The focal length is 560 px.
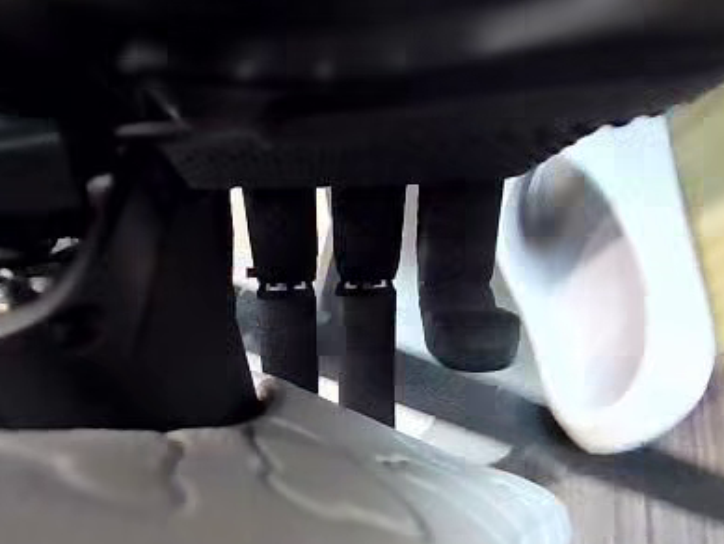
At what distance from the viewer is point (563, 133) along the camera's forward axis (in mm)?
65

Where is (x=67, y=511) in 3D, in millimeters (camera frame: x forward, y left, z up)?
(58, 34, -27)

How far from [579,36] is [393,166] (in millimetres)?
21

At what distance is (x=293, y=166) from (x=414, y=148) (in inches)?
0.54

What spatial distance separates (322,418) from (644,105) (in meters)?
0.06

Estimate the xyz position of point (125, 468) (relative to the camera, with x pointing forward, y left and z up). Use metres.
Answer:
(0.067, 0.030, -0.025)

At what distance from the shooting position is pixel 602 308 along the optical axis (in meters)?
0.26

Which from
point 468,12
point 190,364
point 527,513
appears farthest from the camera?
point 527,513

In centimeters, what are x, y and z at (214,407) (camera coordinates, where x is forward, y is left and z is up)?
(8.3, 2.3, -2.1)

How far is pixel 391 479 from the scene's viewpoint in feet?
0.30

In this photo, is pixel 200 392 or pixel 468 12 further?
pixel 200 392

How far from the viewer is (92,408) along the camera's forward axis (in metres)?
0.07

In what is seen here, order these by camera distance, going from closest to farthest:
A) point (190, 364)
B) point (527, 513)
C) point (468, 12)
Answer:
point (468, 12)
point (190, 364)
point (527, 513)

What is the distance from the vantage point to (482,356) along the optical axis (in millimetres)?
117

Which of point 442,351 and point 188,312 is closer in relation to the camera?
point 188,312

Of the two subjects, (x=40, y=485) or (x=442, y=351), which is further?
(x=442, y=351)

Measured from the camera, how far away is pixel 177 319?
0.07m

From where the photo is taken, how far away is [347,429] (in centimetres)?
9.6

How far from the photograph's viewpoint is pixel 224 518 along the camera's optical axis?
68 mm

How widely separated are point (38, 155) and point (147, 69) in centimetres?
1.3

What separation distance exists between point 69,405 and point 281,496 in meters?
0.03

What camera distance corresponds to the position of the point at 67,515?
0.191 ft
